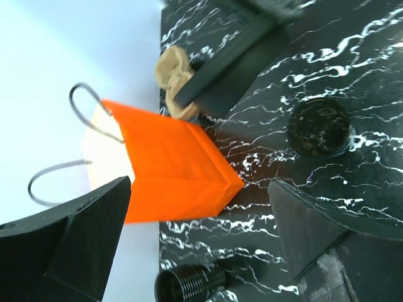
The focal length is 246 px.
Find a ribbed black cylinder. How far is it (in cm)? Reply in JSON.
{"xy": [189, 286], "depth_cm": 44.9}
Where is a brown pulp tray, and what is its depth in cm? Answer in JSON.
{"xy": [175, 75], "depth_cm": 63.1}
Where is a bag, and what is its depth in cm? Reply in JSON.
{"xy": [170, 170], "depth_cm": 39.8}
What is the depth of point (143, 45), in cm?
77.8
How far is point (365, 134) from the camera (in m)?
0.382
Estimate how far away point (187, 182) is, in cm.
41.3
